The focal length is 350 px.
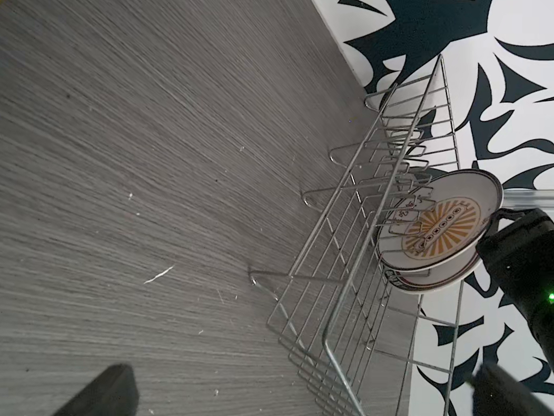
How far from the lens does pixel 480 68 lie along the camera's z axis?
498mm

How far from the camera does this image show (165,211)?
261 mm

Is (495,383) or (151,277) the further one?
(151,277)

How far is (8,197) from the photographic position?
188mm

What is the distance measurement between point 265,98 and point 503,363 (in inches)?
28.60

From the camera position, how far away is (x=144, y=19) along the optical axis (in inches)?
9.53

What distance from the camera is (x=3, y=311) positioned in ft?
0.619

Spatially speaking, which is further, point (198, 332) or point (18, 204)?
point (198, 332)

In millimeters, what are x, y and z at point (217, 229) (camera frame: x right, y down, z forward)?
(-49, 15, 302)

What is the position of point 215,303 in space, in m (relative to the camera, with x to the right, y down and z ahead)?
(-0.049, 0.073, 0.303)

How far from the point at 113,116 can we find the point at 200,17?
0.112 metres

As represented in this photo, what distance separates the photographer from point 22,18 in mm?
188

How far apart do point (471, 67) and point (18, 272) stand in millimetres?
573

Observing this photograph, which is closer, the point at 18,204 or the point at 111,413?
the point at 111,413

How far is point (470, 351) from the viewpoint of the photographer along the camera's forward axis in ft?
2.490

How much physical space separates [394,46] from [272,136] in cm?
27.4

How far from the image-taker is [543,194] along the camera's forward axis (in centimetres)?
75.3
